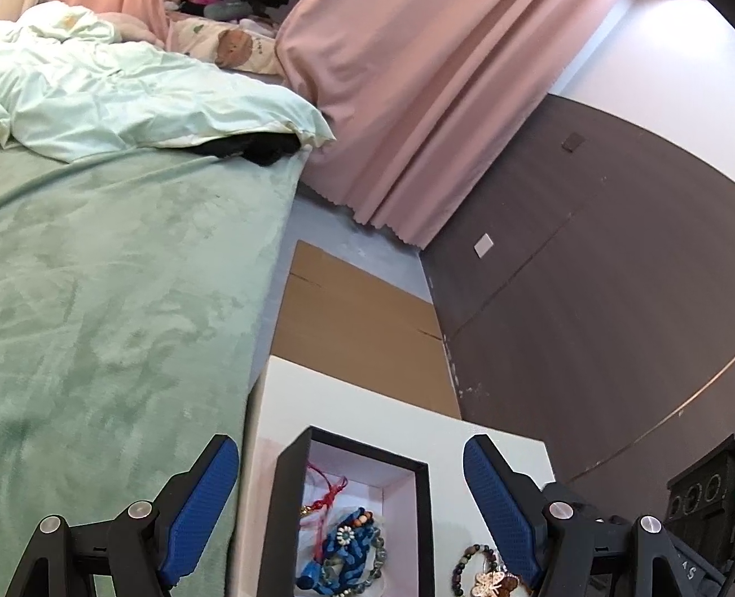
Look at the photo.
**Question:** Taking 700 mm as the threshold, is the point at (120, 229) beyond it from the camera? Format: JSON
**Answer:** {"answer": false}

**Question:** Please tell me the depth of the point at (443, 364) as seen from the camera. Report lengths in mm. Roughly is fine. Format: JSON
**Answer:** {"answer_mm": 1284}

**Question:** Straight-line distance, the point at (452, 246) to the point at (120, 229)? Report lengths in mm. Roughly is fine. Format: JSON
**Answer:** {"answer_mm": 1500}

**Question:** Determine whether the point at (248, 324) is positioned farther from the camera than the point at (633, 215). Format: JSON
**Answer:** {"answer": false}

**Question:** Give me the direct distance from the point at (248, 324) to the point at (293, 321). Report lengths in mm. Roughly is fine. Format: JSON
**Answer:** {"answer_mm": 696}

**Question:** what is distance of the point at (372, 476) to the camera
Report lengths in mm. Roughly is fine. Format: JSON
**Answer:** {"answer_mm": 251}

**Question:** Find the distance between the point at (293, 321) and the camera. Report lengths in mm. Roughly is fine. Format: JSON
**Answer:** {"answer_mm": 1021}

